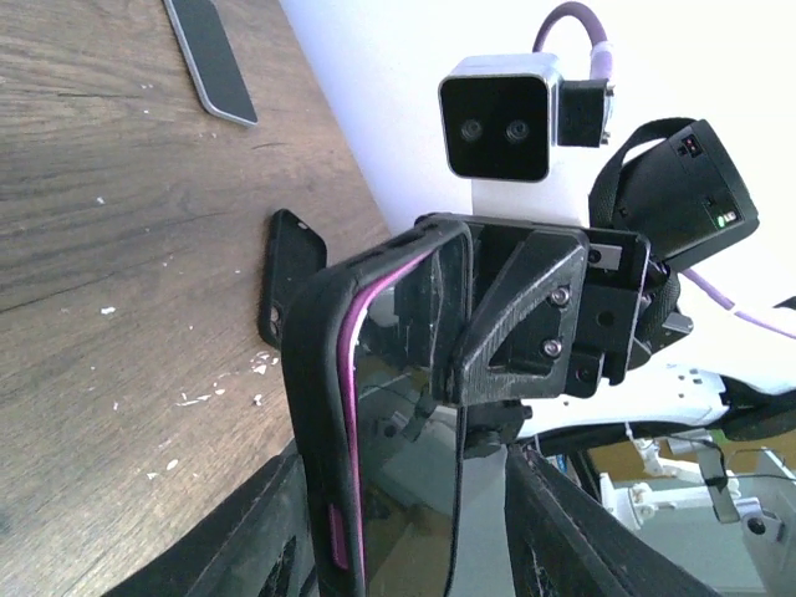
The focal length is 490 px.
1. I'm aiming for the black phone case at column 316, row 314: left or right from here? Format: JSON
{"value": "left"}
